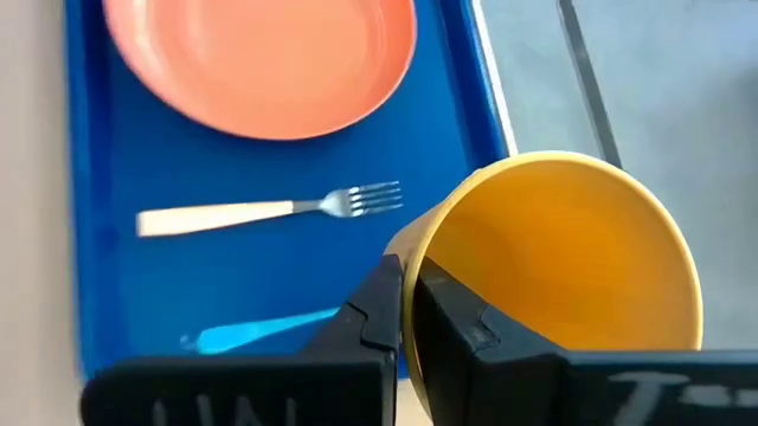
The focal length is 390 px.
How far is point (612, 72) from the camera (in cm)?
155.7
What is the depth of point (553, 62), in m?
1.493
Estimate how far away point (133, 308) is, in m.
0.279
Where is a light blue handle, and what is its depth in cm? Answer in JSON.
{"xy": [225, 337], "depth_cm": 28.8}
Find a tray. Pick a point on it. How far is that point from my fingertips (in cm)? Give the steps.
Where the fingertips would meet: pixel (414, 275), depth ≈ 10.9 cm
Tray: pixel (167, 288), depth ≈ 28.7 cm
Ahead = object depth - fingertip depth = 28.7 - 10.9 = 17.8 cm
Right of the fingertips ≈ -16.7 cm
Down from the fingertips ≈ 4.0 cm
Total distance = √(ahead² + right² + down²) = √(17.8² + (-16.7)² + 4.0²) = 24.7 cm
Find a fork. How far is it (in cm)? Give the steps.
Pixel: (372, 199)
Edge pixels: (138, 227), (400, 196)
Size in pixels = √((400 - 138)² + (227 - 196)²) = 264 px
Real size ≈ 21.2 cm
Distance = focal length × real size / size in pixels = 390 × 21.2 / 264 = 31.3 cm
